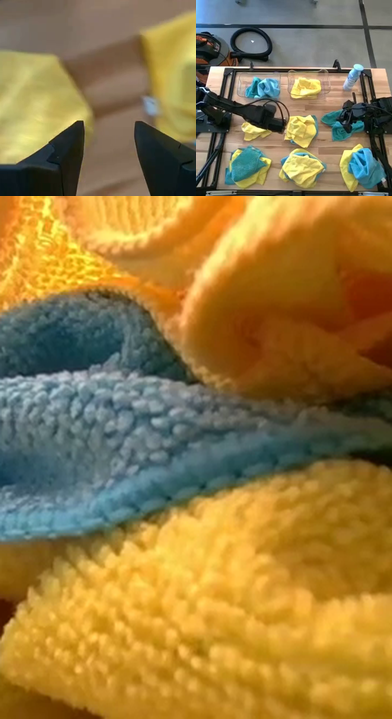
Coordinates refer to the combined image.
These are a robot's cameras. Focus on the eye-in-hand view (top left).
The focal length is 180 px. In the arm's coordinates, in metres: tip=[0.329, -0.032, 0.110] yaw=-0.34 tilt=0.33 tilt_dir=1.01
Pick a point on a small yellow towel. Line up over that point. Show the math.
Small yellow towel: pixel (13, 103)
Where the gripper would land: (97, 111)
Error right in the image ~ -0.096 m
Error up in the image ~ 0.013 m
Image right, in the arm's axes = (cos(yaw), sin(yaw)) = (cos(-0.34), sin(-0.34)) = (0.943, -0.333)
Image up, in the arm's axes = (-sin(yaw), cos(yaw)) = (0.333, 0.943)
Move = error right * image right + error up * image up = -0.096 * (0.943, -0.333) + 0.013 * (0.333, 0.943) = (-0.086, 0.044) m
New position = tip + move = (0.329, -0.032) + (-0.086, 0.044) = (0.243, 0.012) m
Distance to move = sqrt((-0.086)**2 + 0.044**2) = 0.097 m
Lined up before the move (within 0.02 m)? 0.097 >= 0.02, so no
